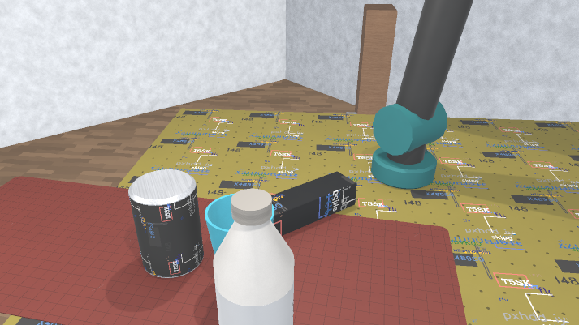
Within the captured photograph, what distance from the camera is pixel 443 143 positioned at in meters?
0.841

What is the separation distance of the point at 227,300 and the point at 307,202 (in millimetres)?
269

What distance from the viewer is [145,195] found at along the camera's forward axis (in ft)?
1.506

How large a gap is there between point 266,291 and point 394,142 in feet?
1.350

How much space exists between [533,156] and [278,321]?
2.143 ft

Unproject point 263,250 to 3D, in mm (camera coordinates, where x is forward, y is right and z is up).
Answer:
(316, -19, -65)

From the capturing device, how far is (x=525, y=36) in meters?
2.379

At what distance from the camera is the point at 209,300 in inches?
18.67

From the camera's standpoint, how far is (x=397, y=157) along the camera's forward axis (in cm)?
69.0

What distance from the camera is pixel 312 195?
59.6 centimetres

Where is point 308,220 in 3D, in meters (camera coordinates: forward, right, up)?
(0.598, 0.026, -0.081)

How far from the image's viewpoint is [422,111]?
64.2 cm

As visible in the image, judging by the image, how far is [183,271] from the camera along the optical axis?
1.644 ft

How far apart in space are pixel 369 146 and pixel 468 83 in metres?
2.150

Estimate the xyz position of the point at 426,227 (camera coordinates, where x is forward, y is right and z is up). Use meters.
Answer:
(0.600, 0.187, -0.089)

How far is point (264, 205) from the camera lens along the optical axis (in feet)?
1.013

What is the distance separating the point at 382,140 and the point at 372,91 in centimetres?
195.2
